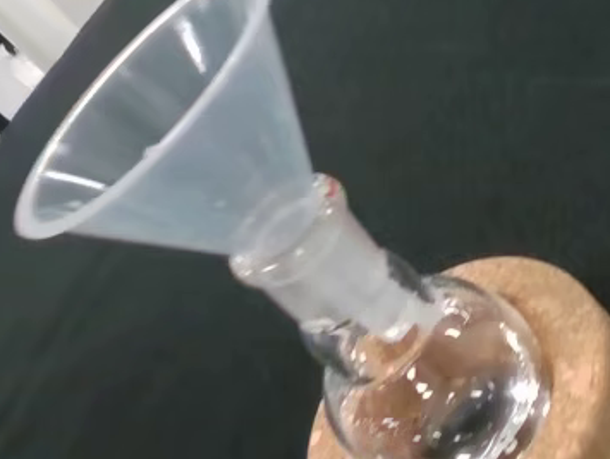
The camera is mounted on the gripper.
the funnel located at (174, 146) camera distance (centimetres): 16
farther one between the spot at (36, 293) and the spot at (593, 456): spot at (36, 293)
proximity winner the spot at (112, 217) vs the spot at (112, 368): spot at (112, 217)
depth reading for the spot at (90, 449) (centimetres): 38
closer to camera (the spot at (11, 315) vs the spot at (411, 354)): spot at (411, 354)
